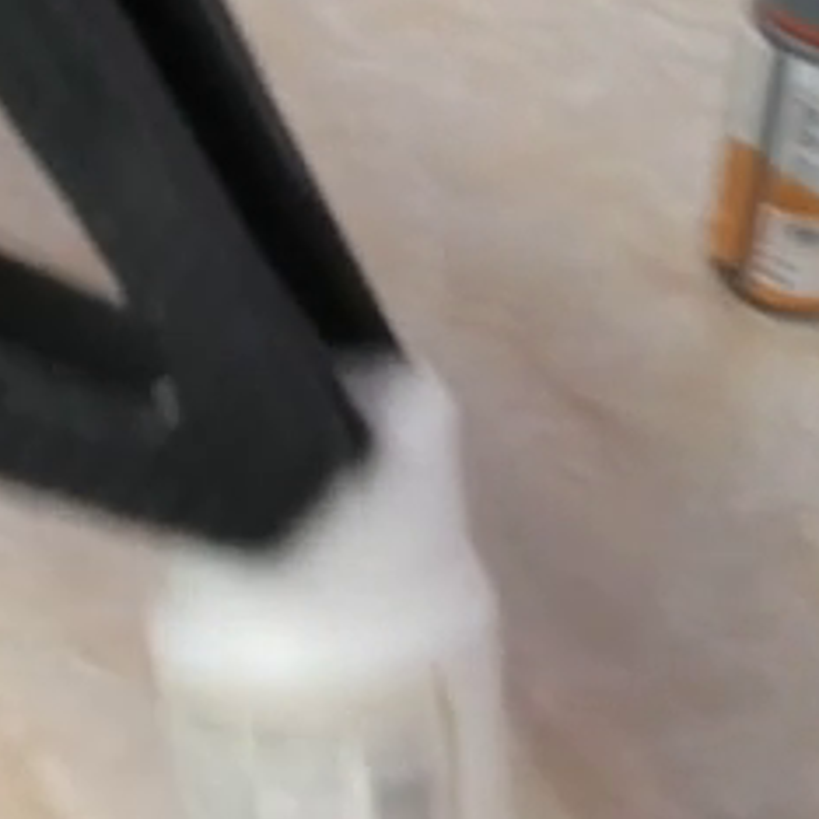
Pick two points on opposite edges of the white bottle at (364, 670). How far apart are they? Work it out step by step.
Physical size ≈ 3.1 cm
Edges: (162, 699), (498, 651)
Size in pixels = sqrt((498 - 162)^2 + (699 - 651)^2) = 339 px
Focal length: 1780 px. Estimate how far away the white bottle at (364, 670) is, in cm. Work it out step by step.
Depth = focal length * physical size / size in pixels = 1780 * 3.1 / 339 = 16.3 cm
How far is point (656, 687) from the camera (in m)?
0.40
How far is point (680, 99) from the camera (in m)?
0.55
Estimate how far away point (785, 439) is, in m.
0.45
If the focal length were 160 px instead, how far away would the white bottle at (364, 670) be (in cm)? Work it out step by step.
Depth = focal length * physical size / size in pixels = 160 * 3.1 / 339 = 1.5 cm
